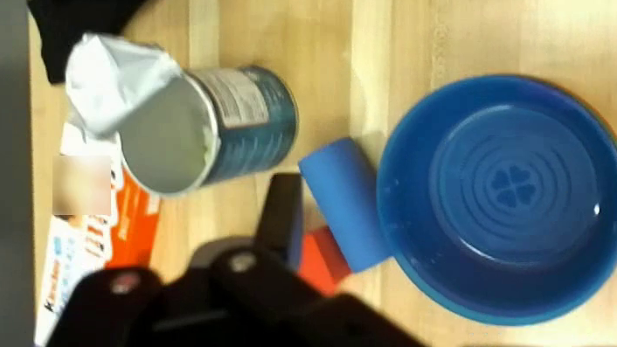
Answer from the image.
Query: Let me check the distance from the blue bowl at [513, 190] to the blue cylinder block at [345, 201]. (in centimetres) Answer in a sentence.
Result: A straight line from the blue bowl at [513, 190] to the blue cylinder block at [345, 201] would be 9.9cm long.
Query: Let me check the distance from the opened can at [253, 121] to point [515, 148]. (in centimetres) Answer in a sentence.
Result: A straight line from the opened can at [253, 121] to point [515, 148] would be 15.4cm long.
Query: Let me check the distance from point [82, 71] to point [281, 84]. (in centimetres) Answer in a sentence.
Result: A straight line from point [82, 71] to point [281, 84] would be 12.2cm long.
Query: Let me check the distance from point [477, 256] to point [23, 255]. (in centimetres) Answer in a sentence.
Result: A straight line from point [477, 256] to point [23, 255] would be 231.6cm long.
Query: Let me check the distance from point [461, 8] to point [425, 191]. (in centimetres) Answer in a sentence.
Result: A straight line from point [461, 8] to point [425, 191] would be 10.9cm long.
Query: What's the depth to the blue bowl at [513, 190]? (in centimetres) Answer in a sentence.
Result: The blue bowl at [513, 190] sits 32.8cm from the camera.
